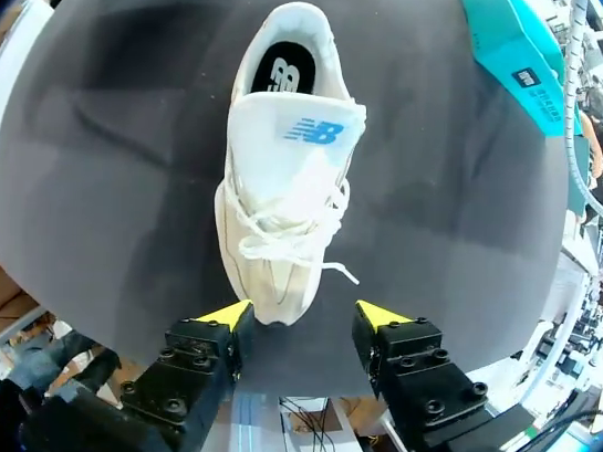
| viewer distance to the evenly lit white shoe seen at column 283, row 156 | 11.2 centimetres |
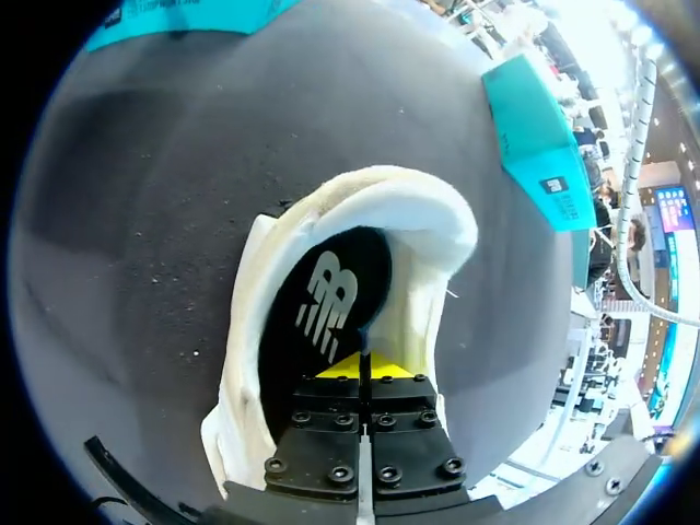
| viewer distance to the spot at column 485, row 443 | 28.4 centimetres |
